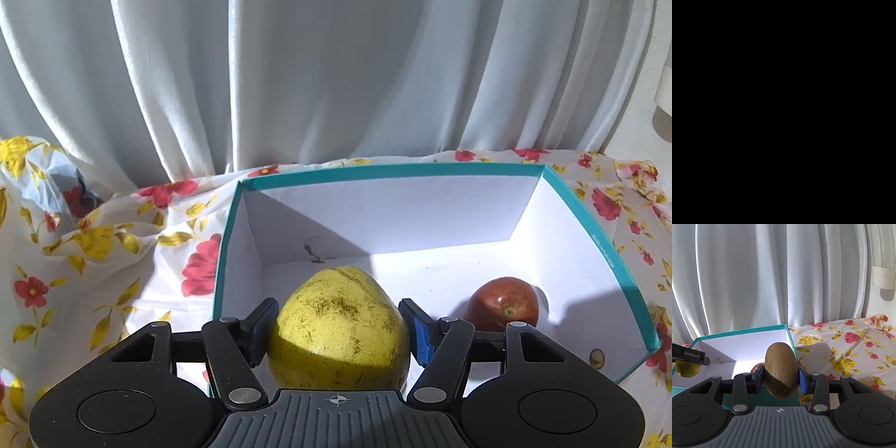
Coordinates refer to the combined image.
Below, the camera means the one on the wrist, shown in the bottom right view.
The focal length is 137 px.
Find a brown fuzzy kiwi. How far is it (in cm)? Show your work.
Position in the image: (780, 369)
Endpoints: (764, 370), (798, 370)
Size in the image = 798 - 764 = 34 px
True size: about 3.1 cm
Distance from the camera = focal length * true size / size in the image = 137 * 3.1 / 34 = 12.5 cm
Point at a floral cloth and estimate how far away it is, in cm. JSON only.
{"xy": [860, 351], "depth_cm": 39.0}
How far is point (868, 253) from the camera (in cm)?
42.7
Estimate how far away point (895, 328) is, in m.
0.401
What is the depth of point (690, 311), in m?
0.460
